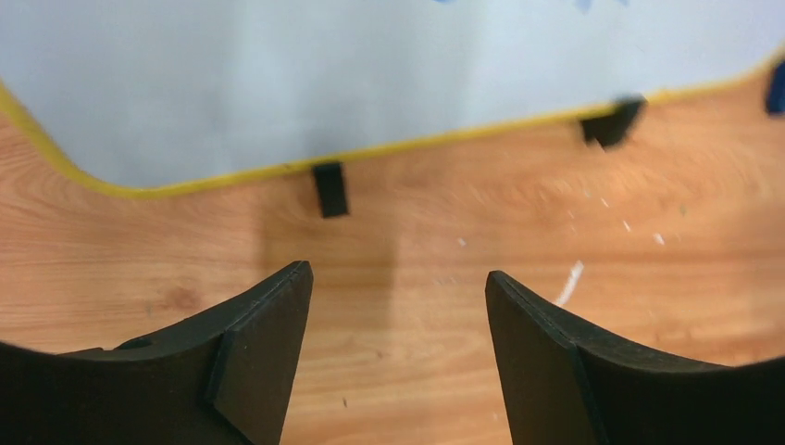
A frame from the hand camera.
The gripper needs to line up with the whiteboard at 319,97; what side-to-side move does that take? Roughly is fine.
3 cm to the left, more or less.
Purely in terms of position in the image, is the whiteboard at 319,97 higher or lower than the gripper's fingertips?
In the image, the whiteboard at 319,97 appears higher than the gripper's fingertips.
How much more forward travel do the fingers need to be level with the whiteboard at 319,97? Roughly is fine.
5 cm more.
